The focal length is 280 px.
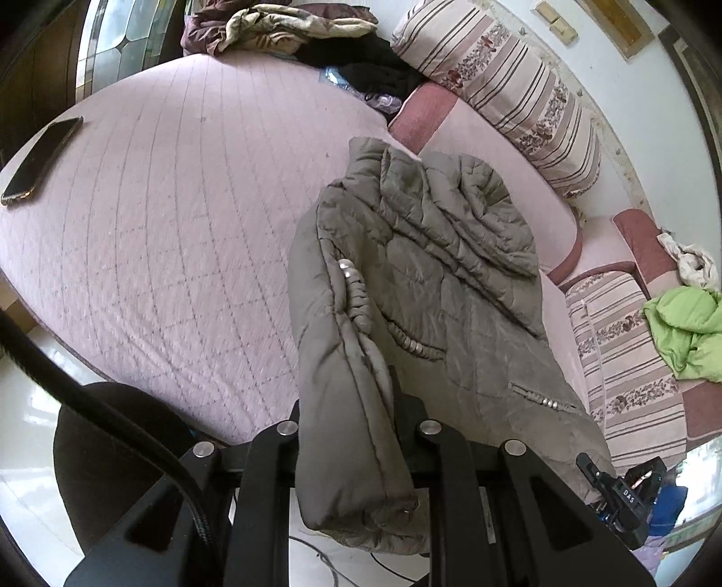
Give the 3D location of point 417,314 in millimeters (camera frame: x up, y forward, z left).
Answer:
(-15, 305, -64)

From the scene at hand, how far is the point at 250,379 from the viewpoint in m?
0.21

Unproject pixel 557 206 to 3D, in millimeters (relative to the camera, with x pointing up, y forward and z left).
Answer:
(324, 732, -675)

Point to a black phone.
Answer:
(40,158)

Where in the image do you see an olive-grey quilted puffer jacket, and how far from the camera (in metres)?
(432, 289), 0.340 metres

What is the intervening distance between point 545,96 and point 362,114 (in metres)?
0.58

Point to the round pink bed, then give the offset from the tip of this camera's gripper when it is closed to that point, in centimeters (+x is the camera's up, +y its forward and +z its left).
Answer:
(149,235), offset (9.9, 7.7, 20.4)

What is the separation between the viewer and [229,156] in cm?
30.1

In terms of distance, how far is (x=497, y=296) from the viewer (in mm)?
397

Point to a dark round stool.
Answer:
[113, 451]

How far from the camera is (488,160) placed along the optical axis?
0.66 metres

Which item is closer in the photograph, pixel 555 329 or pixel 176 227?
pixel 176 227

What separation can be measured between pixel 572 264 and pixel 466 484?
111.5 centimetres

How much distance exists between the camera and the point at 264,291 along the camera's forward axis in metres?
0.25

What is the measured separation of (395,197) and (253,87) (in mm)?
414

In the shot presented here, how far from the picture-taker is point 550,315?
0.67 metres

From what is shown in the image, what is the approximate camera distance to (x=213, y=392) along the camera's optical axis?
0.637 ft

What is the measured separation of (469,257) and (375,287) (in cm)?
17.9

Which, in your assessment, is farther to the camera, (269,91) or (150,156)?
(269,91)

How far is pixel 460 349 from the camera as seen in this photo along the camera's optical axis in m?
0.33

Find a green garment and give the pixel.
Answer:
[686, 329]

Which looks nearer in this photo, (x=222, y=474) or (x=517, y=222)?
(x=222, y=474)
